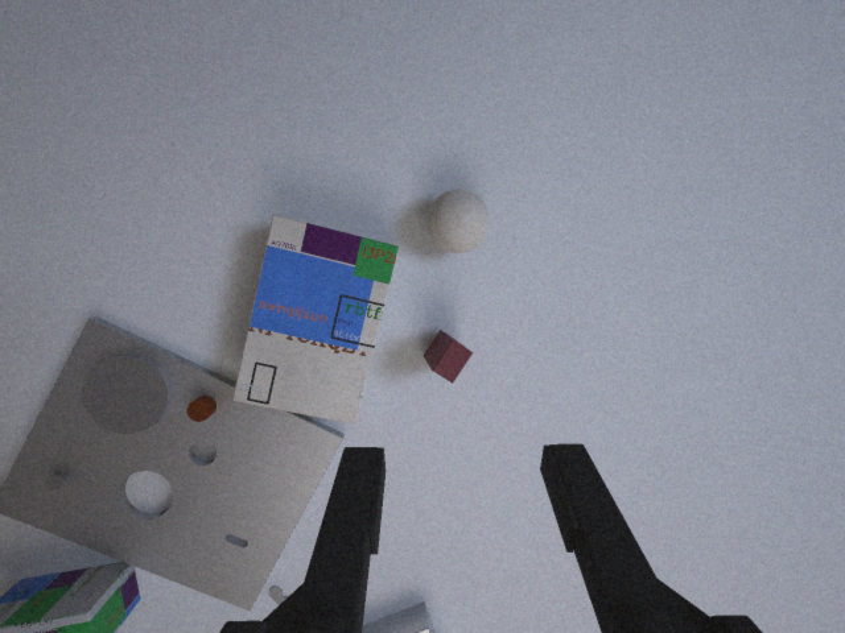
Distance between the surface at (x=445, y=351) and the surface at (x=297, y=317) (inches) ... 3.7
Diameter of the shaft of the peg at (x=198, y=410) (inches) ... 0.6
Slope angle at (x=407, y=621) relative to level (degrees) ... 90
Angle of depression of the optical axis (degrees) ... 82
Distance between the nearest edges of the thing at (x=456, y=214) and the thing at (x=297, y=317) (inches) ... 0.9
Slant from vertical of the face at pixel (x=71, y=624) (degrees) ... 90
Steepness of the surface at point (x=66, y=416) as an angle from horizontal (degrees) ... 0
